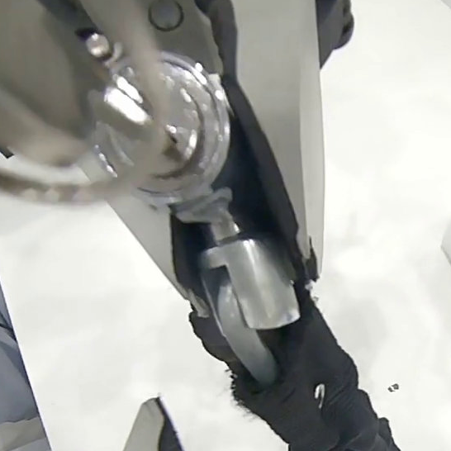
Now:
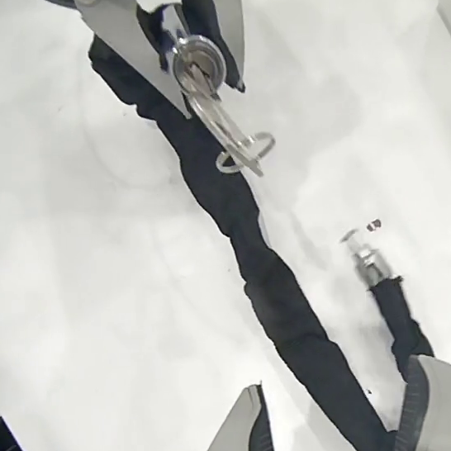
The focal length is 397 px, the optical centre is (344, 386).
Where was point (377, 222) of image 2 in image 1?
[395, 386]
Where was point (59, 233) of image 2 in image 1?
[152, 375]
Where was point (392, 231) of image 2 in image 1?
[407, 393]
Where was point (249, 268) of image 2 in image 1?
[297, 414]
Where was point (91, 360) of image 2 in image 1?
out of view
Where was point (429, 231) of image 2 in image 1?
[435, 395]
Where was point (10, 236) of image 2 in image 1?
[113, 373]
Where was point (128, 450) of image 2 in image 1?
out of view
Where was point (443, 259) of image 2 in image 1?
[446, 416]
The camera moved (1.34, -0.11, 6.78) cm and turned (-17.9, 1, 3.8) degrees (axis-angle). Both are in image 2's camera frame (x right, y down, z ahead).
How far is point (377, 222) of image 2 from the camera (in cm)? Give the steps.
Match in image 1: (395, 386)
Lens distortion: small
Corrected for the turn = (395, 386) rotated by (17.9, -1, -3.8) degrees = (386, 255)
Shift in y = 255 − 222 = 33 px
Pixels from centre = 255 − 386 = -131 px
Depth = (focal length × move down − pixels from centre × move ahead) ÷ shift = (397 × (-0.11) − (-131) × 6.78) ÷ 33 = (-43.67 − (-888.18)) ÷ 33 = 844.51 ÷ 33 = 25.6 cm
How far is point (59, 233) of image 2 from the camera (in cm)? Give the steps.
Match in image 1: (152, 375)
Lens distortion: too large to triangulate
Estimated depth ≈ 26.1 cm
